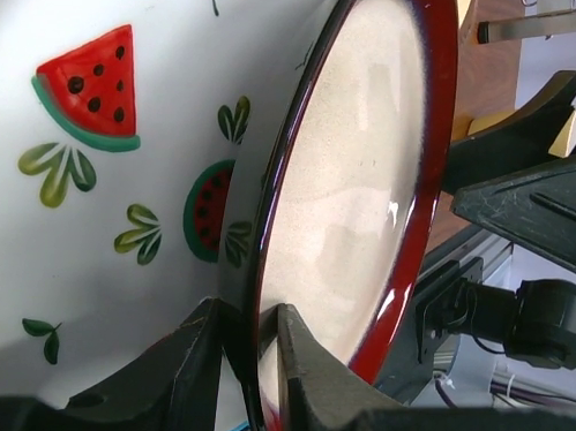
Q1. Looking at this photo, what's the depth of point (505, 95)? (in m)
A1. 0.624 m

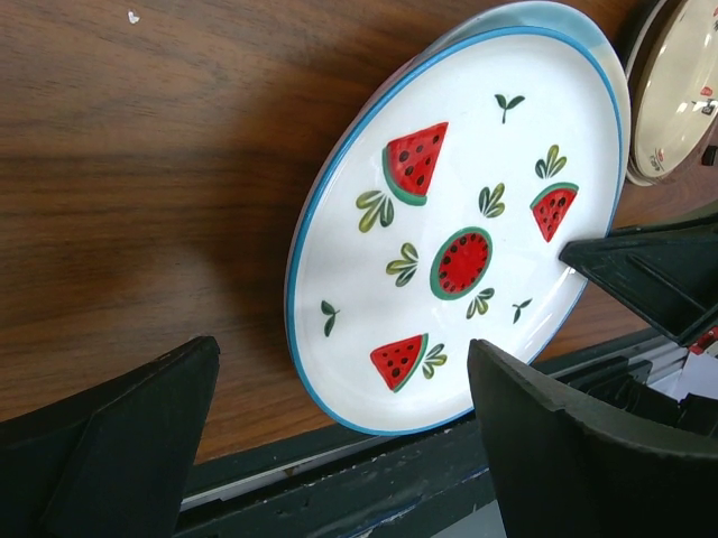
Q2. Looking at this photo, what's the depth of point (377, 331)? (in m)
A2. 0.208 m

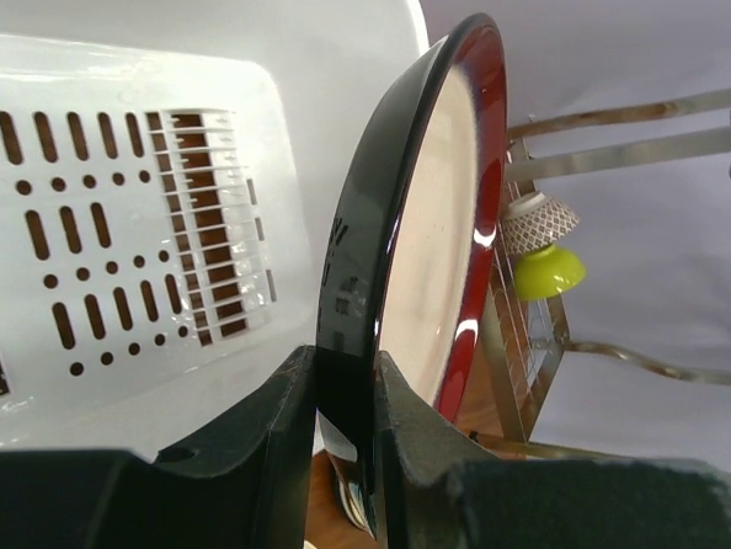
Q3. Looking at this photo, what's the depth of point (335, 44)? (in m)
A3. 0.367 m

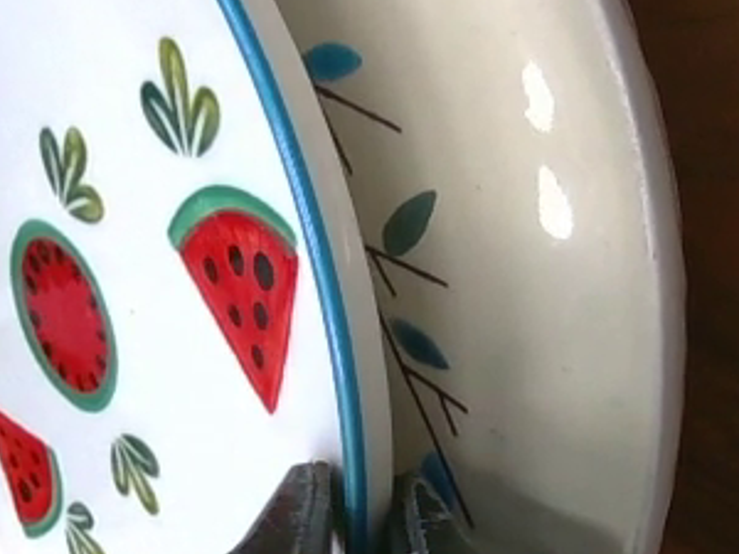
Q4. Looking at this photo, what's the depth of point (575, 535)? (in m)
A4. 0.128 m

